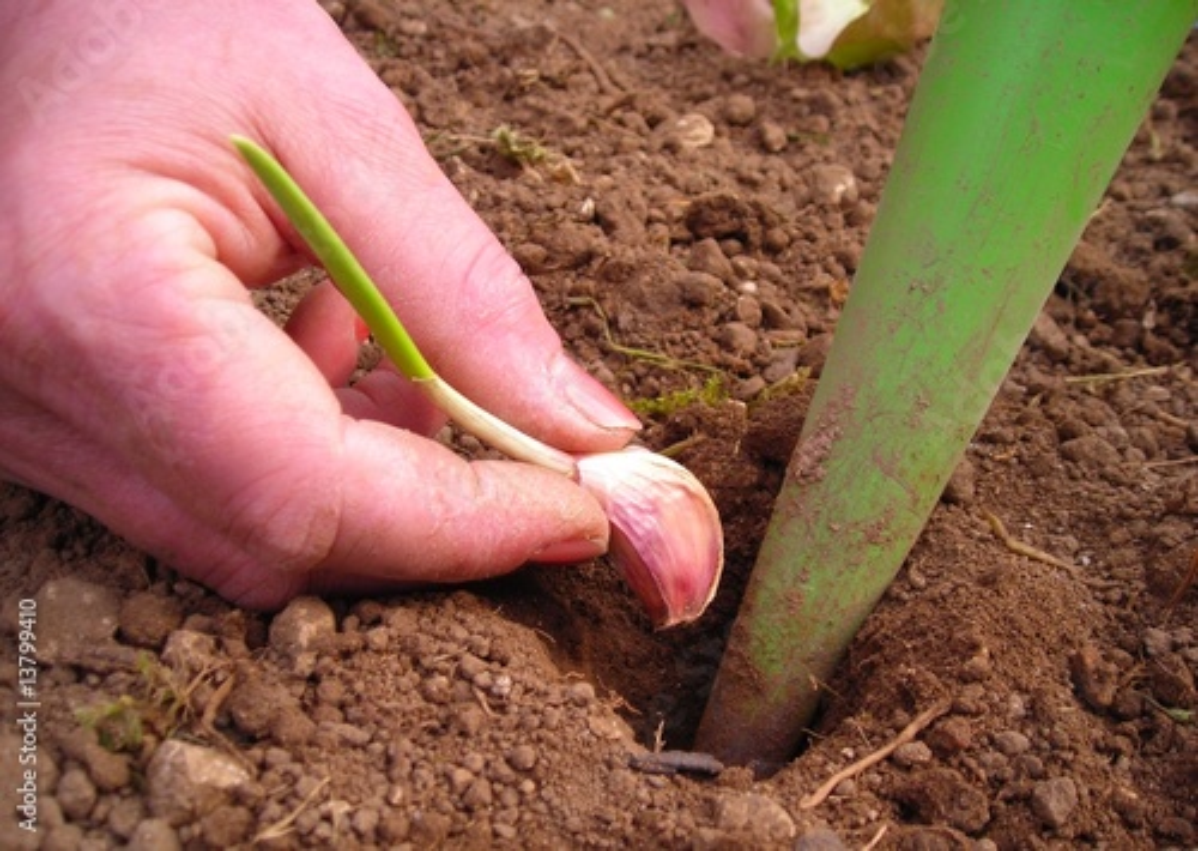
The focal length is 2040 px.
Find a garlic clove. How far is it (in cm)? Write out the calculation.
Pixel: (660, 530)
Edge pixels: (619, 451), (700, 612)
Size in the image = √((700 − 619)² + (612 − 451)²) = 180 px
Actual size ≈ 2.7 cm
Distance from the camera = focal length × actual size / size in the image = 2040 × 2.7 / 180 = 30.6 cm
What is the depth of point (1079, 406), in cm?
36.0
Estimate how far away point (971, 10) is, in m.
0.278
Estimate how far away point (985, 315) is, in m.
0.291
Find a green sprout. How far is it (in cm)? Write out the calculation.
Pixel: (389, 320)
Edge pixels: (233, 137), (571, 478)
Size in the image = √((571 − 233)² + (478 − 137)²) = 480 px
Actual size ≈ 6.4 cm
Distance from the camera = focal length × actual size / size in the image = 2040 × 6.4 / 480 = 27.2 cm
